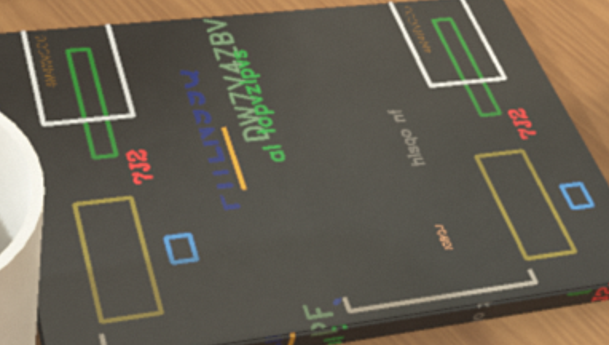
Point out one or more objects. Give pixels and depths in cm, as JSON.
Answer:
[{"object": "book", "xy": [300, 182], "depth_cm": 48.9}]

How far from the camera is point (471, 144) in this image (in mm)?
518

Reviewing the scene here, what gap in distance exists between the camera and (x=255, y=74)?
522mm

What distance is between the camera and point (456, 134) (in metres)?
0.520

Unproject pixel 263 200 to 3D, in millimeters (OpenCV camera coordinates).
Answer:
(-15, 10, 481)

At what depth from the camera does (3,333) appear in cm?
34.3

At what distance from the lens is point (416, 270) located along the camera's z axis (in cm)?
47.3

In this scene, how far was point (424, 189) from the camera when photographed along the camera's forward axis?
49.9 centimetres

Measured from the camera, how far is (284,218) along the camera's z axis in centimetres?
47.7

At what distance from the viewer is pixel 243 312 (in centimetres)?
44.7

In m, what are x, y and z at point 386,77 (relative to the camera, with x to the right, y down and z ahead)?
(0.034, -0.039, 0.534)
